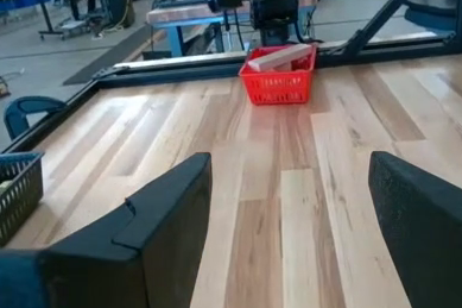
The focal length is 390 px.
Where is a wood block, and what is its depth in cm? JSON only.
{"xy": [271, 61], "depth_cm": 65.5}
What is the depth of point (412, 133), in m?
0.481
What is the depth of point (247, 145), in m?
0.506
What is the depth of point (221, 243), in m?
0.344
